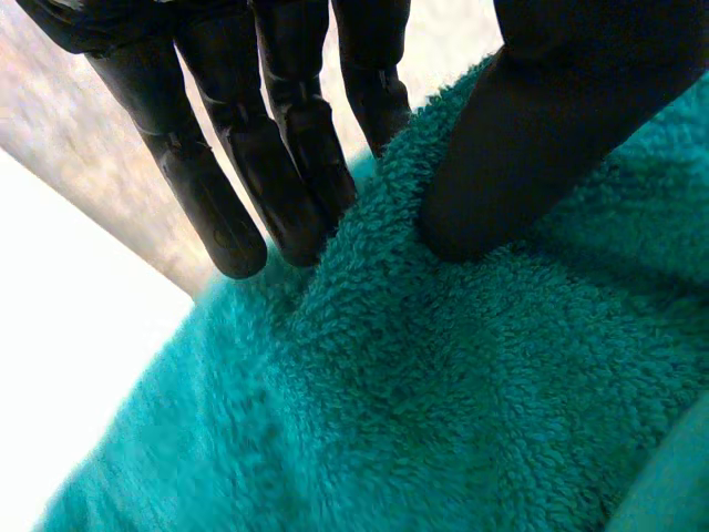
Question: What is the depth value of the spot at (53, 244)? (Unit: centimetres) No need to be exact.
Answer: Maybe 43 cm.

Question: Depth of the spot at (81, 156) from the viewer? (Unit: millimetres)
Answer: Roughly 479 mm.

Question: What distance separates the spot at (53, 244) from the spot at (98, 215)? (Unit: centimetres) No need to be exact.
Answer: ~8 cm

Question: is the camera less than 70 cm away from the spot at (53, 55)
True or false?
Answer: True.

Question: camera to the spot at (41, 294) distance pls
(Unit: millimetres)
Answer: Depth: 378 mm.

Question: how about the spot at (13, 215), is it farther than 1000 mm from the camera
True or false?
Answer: False.

